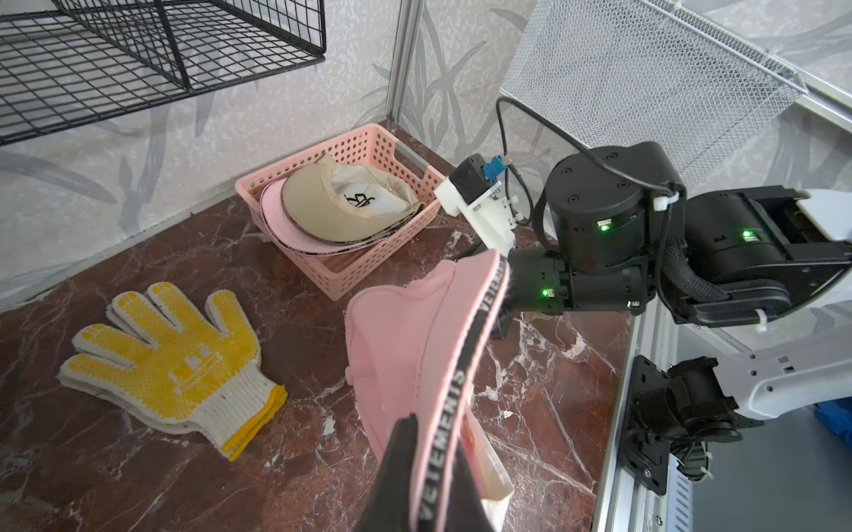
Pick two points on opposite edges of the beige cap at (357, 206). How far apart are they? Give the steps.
True span ≈ 18.1 cm
Opposite edges: (283, 185), (407, 221)
Span in pixels = √((407 − 283)² + (221 − 185)²) = 129 px
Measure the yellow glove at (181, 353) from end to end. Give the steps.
True span ≈ 22.2 cm
Opposite edges: (113, 321), (283, 403)
Span in pixels = √((283 − 113)² + (403 − 321)²) = 189 px
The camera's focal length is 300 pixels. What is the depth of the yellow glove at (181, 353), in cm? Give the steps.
Distance = focal length × true span / span in pixels = 300 × 22.2 / 189 = 35.2 cm
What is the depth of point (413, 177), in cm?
59.7
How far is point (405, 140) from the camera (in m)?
0.73
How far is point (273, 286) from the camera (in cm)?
44.6
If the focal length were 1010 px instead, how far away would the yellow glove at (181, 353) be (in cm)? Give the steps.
Distance = focal length × true span / span in pixels = 1010 × 22.2 / 189 = 118.6 cm
